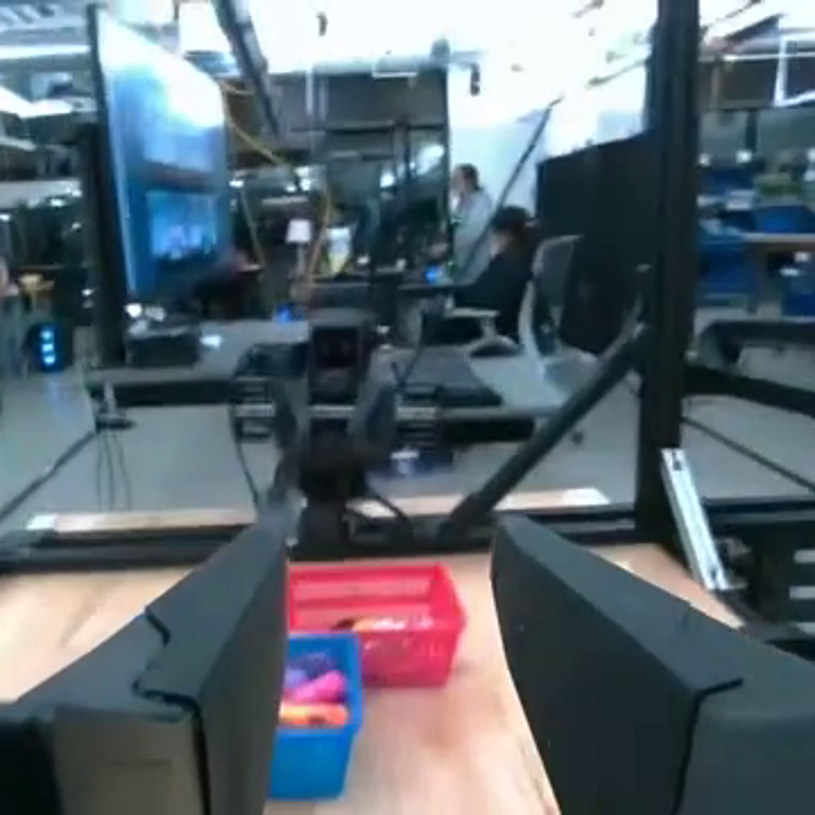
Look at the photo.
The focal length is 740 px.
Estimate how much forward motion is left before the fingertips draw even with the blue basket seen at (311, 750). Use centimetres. 24.5 cm
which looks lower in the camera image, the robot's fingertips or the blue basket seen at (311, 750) The blue basket seen at (311, 750)
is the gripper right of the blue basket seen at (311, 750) Yes
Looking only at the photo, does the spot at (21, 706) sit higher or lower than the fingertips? Lower
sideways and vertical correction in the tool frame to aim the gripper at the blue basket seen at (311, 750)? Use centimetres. 1.3 cm left; 28.2 cm down
